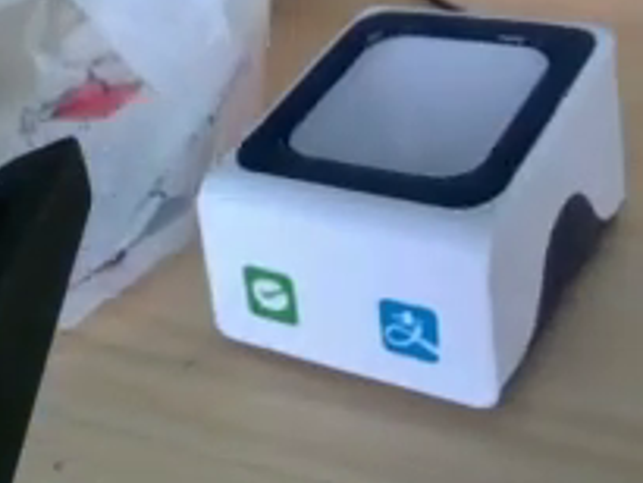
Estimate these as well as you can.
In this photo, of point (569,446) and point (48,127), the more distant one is point (48,127).
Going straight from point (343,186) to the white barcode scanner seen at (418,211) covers 2.7 centimetres.
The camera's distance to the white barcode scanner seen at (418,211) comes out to 26.8 centimetres.
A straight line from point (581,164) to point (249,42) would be 17.3 centimetres long.
